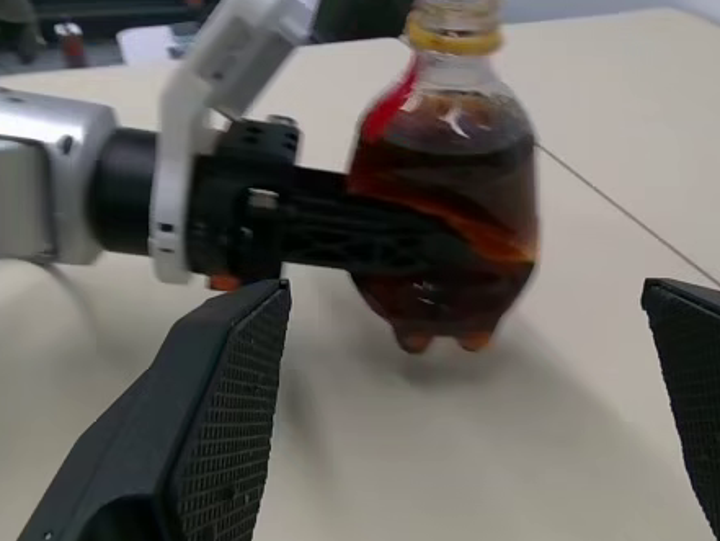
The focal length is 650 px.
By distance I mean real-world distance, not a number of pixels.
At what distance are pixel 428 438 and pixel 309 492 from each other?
0.051 metres

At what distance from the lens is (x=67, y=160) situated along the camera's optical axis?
0.225 m

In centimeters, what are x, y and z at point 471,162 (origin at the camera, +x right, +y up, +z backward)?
(3.7, 3.6, -21.2)

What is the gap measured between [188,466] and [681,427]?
0.069 m

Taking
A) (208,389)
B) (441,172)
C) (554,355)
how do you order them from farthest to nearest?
(554,355), (441,172), (208,389)

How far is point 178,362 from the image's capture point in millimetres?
73

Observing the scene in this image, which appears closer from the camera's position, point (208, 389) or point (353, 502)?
point (208, 389)

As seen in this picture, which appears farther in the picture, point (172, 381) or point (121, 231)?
point (121, 231)

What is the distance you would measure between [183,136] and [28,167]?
0.054 metres

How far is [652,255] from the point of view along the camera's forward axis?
0.356 metres

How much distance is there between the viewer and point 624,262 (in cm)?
35.2

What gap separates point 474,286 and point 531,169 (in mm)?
49

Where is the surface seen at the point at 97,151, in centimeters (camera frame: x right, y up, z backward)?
(-9.4, 4.3, -23.3)

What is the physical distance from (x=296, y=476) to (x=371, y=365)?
0.206 feet

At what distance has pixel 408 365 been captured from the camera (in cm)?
28.9

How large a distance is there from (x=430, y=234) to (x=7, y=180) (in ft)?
0.473

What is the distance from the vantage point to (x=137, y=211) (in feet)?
0.771

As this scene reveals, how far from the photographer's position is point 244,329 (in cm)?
8.1

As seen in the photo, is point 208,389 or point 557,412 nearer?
point 208,389

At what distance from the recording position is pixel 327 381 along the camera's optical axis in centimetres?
28.1

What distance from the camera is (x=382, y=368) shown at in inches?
11.29

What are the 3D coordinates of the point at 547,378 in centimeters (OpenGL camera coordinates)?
(8.3, -4.8, -28.3)

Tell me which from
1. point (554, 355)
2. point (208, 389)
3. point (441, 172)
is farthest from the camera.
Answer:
point (554, 355)
